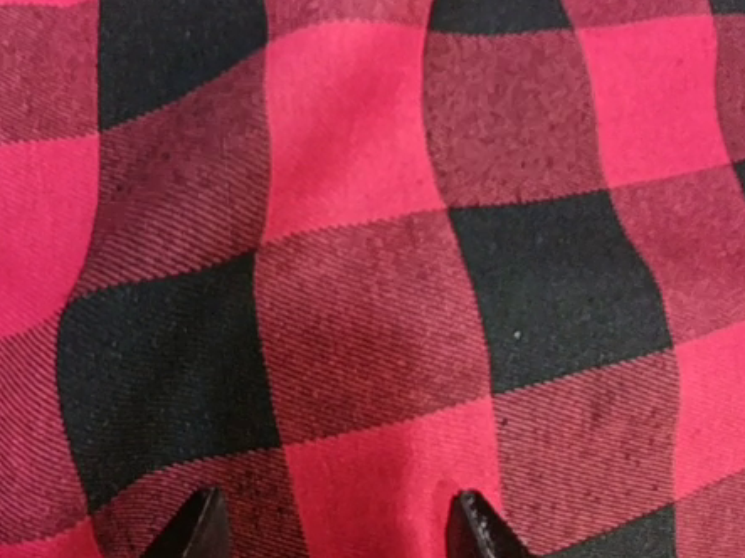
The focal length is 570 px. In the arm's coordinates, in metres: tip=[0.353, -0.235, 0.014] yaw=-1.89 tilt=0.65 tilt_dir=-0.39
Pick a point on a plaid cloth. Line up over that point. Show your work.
Plaid cloth: pixel (345, 177)
Going straight down, the gripper lands at: (335, 509)
Offset right in the picture ≈ 0.002 m
Offset up in the picture ≈ 0.064 m
Picture right, in the arm's axes = (cos(yaw), sin(yaw)) = (cos(-1.89), sin(-1.89)) = (-0.314, -0.949)
Picture up, in the arm's axes = (-sin(yaw), cos(yaw)) = (0.949, -0.314)
Move = offset right × picture right + offset up × picture up = 0.002 × (-0.314, -0.949) + 0.064 × (0.949, -0.314) = (0.060, -0.022) m
Target = tip + move = (0.353, -0.235) + (0.060, -0.022) = (0.413, -0.257) m
Length of the move = √(0.060² + (-0.022)²) = 0.064 m
Already lined up (within 0.02 m)? 0.064 ≥ 0.02, so no
